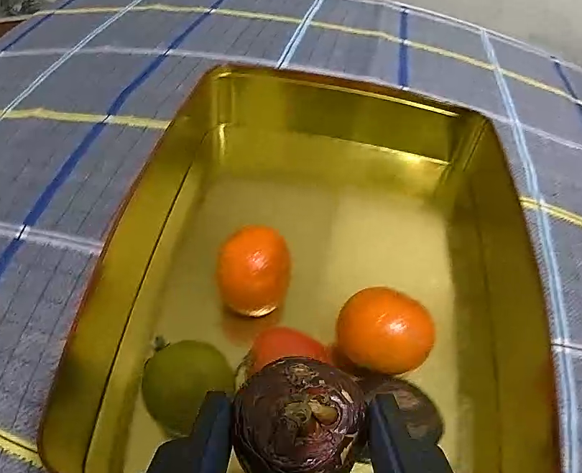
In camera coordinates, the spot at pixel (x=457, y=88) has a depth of 36.7 cm.
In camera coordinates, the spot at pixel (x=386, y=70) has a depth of 37.1 cm.
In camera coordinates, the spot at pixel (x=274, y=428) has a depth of 9.9 cm.
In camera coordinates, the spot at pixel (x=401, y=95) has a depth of 25.4 cm.
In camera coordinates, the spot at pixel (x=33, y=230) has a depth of 22.3 cm.
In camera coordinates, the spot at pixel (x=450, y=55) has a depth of 41.6 cm.
